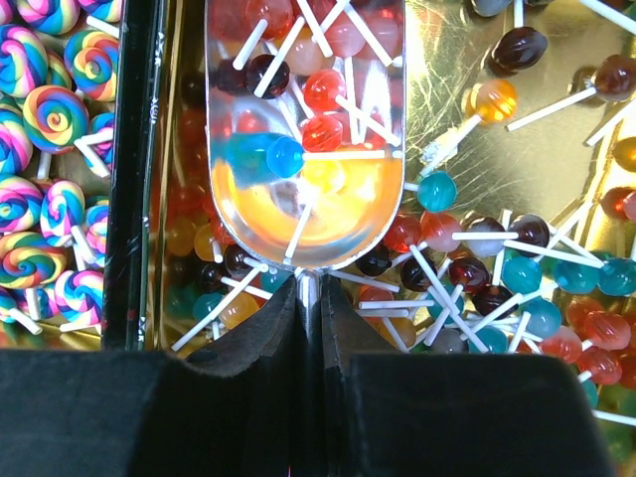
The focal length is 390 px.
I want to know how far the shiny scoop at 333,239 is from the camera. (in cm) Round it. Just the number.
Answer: 12
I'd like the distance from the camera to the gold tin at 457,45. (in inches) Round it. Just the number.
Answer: 6
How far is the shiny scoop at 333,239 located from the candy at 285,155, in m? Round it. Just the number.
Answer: 0.03
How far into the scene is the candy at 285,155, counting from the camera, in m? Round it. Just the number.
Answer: 0.12
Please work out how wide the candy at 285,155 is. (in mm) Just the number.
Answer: 12
